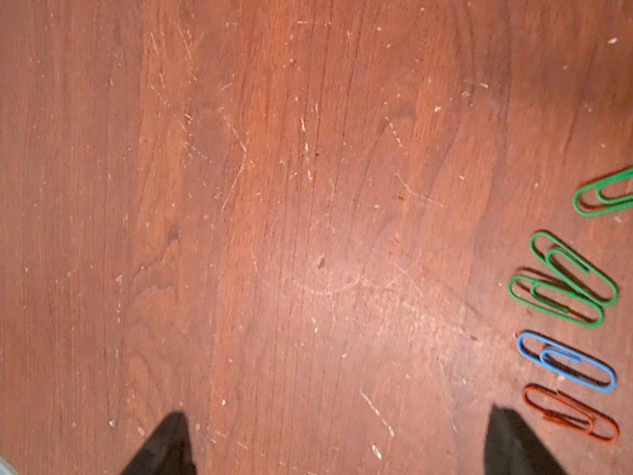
Where in the image do you see any loose clips, and how far from the camera (in centimetres)? Answer: [567, 291], 16 centimetres
Camera-to-table near [350, 89] range? I need it in centimetres. Number only. Answer: 19
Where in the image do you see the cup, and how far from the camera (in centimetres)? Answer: Not in the image.
